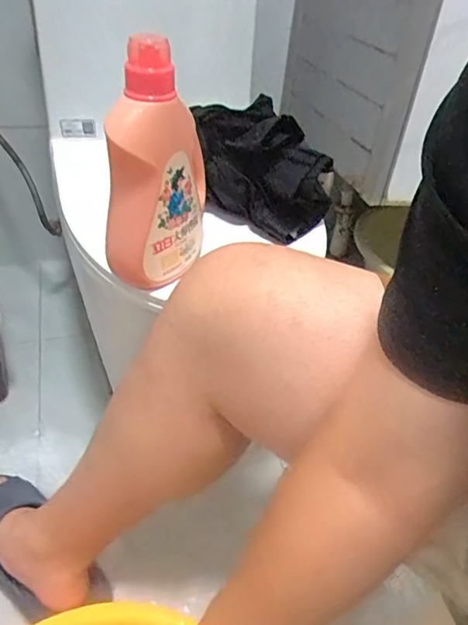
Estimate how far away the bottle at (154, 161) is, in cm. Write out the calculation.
Edges: (148, 33), (151, 290)
Actual span ≈ 26.3 cm
Span in the image = √((151 − 148)² + (290 − 33)²) = 257 px
Focal length ≈ 500 px
Distance = focal length × actual span ÷ span in the image = 500 × 26.3 ÷ 257 = 51.2 cm
